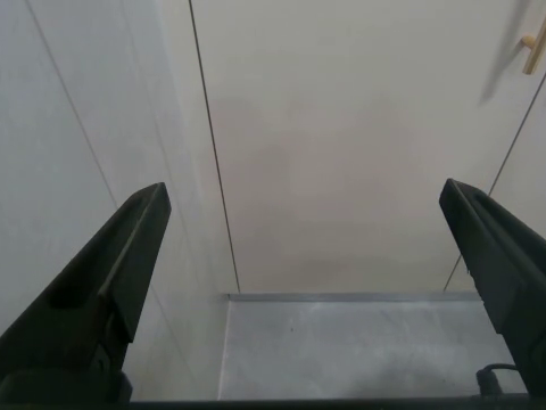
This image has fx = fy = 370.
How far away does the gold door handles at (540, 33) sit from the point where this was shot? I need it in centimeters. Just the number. 37.2
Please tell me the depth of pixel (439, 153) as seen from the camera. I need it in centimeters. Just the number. 49.0
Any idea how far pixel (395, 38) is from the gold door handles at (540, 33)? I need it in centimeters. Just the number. 14.8
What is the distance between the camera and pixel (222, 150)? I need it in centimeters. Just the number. 48.9
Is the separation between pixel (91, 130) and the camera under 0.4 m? Yes.
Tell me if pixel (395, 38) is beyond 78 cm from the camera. No.
